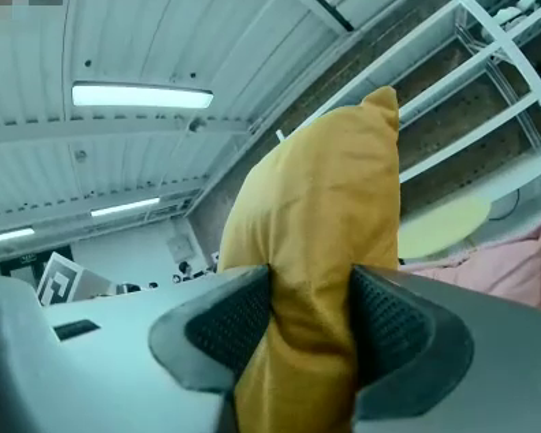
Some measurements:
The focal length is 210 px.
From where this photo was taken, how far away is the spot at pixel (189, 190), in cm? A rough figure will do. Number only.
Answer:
445
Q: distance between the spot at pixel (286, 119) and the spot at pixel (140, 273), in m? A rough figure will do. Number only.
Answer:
4.66
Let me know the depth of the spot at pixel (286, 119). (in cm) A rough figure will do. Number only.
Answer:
261
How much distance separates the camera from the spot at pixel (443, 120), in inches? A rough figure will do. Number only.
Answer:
52
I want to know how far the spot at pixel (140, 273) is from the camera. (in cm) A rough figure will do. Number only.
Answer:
464
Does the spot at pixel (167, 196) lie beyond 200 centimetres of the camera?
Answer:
Yes
